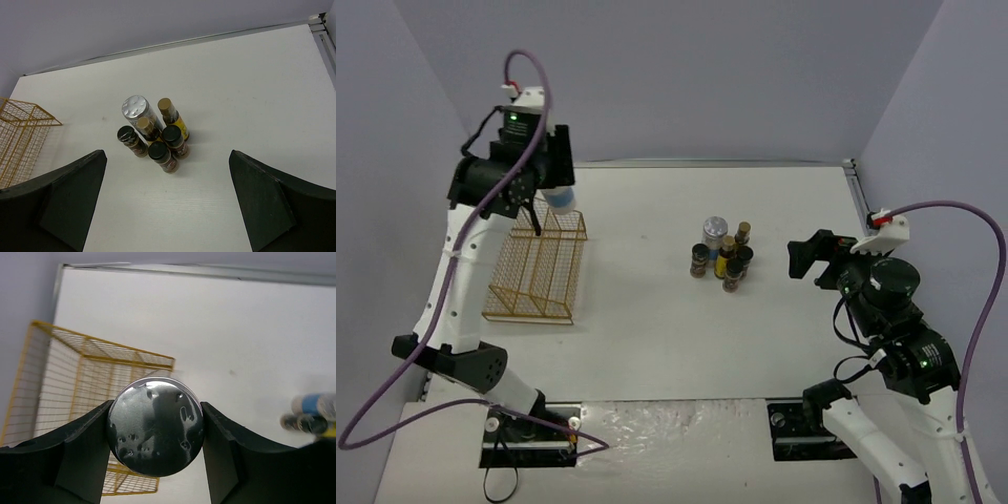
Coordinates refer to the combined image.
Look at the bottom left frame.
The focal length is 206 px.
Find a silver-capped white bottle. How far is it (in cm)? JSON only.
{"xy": [155, 433], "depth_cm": 11.4}
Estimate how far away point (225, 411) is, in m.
0.51
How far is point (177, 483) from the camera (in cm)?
49.0
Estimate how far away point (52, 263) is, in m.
0.59
